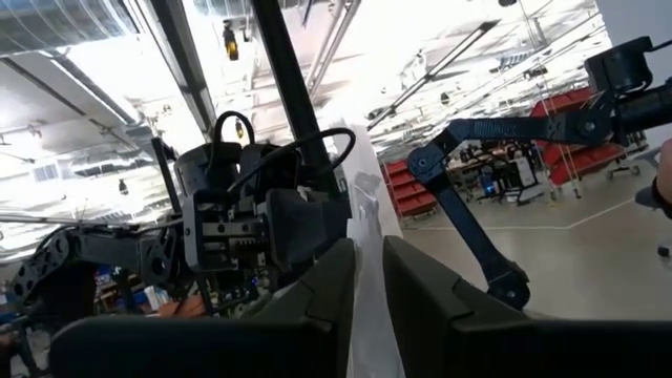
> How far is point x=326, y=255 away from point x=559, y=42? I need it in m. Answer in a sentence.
The distance from point x=326, y=255 to point x=559, y=42 is 5.61 meters.
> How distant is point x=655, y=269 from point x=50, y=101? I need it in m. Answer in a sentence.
The 3D distance between point x=50, y=101 and point x=655, y=269 comes to 5.28 meters.
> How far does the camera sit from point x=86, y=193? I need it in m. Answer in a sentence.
The distance from the camera to point x=86, y=193 is 4.44 meters.
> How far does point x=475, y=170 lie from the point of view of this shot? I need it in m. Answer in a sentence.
The estimated depth of point x=475, y=170 from the camera is 5.72 meters.
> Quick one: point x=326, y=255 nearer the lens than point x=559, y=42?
Yes.
